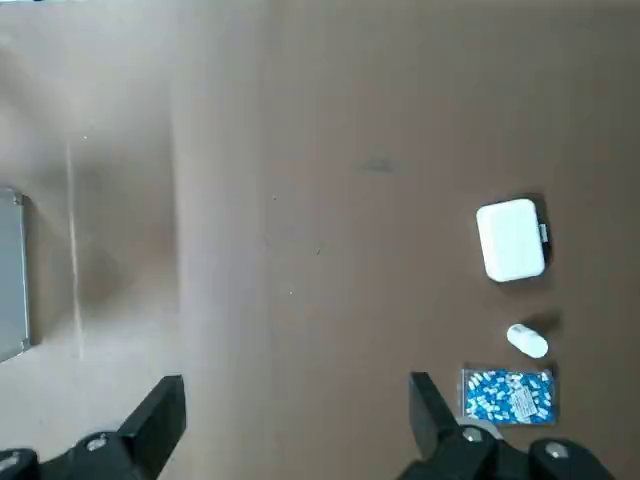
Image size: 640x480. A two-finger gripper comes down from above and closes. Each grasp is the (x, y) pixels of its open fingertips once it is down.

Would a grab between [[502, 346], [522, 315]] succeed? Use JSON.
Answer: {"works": false, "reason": "misses"}

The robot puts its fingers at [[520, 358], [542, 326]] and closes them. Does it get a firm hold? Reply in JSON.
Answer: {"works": true}

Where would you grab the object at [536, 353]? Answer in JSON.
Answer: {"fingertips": [[516, 354], [537, 324]]}

